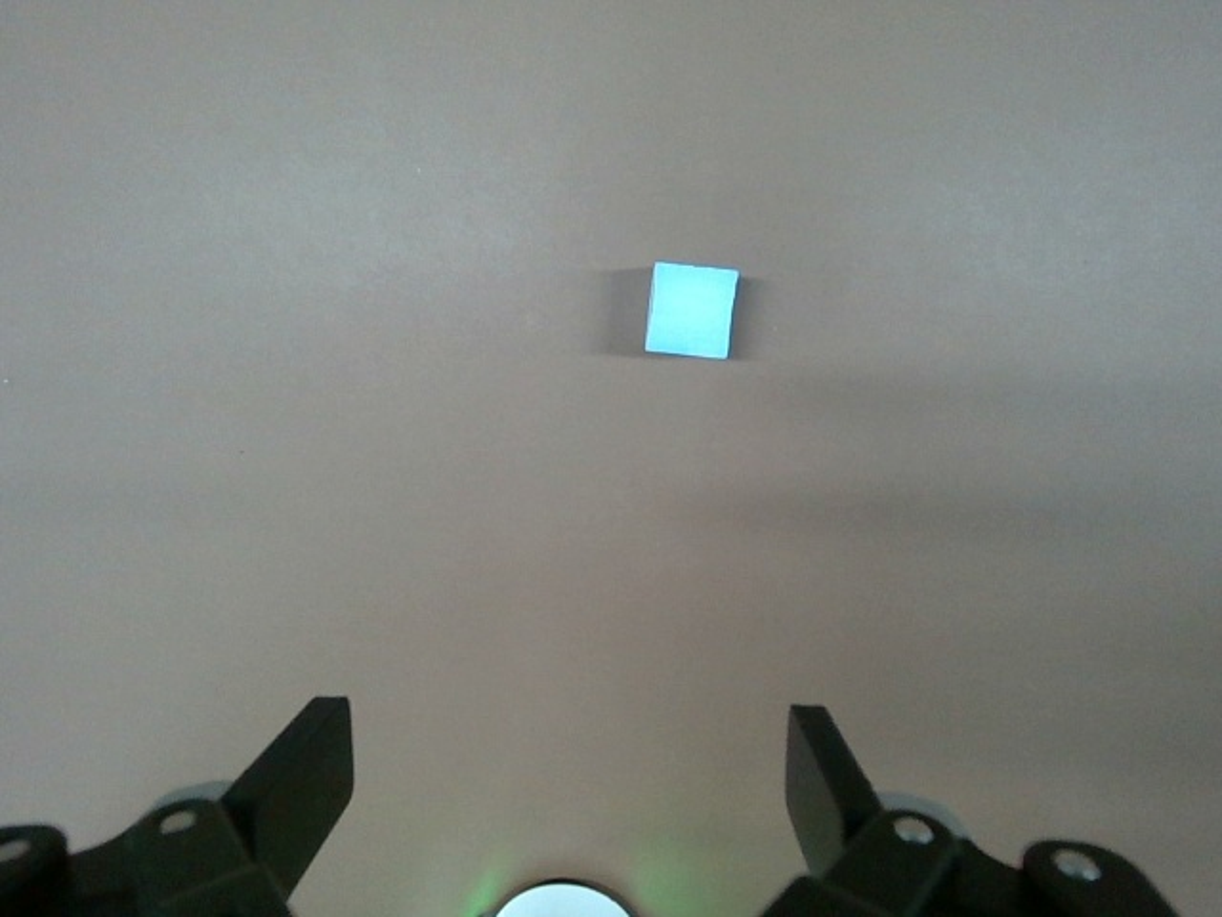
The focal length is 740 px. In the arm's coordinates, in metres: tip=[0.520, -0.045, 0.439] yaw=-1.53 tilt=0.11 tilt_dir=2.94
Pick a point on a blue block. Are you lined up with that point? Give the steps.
Blue block: pixel (690, 297)
Spot straight below the gripper: (618, 438)
Gap right in the picture ≈ 0.054 m
Gap up in the picture ≈ 0.109 m
Picture right, in the arm's axes = (cos(yaw), sin(yaw)) = (cos(-1.53), sin(-1.53)) = (0.041, -0.999)
Picture up, in the arm's axes = (-sin(yaw), cos(yaw)) = (0.999, 0.041)
Move = gap right × picture right + gap up × picture up = 0.054 × (0.041, -0.999) + 0.109 × (0.999, 0.041) = (0.111, -0.049) m
New position = tip + move = (0.520, -0.045) + (0.111, -0.049) = (0.631, -0.094) m
Distance to move = √(0.111² + (-0.049)²) = 0.121 m
Lined up (within 0.02 m)? 0.121 ≥ 0.02, so no
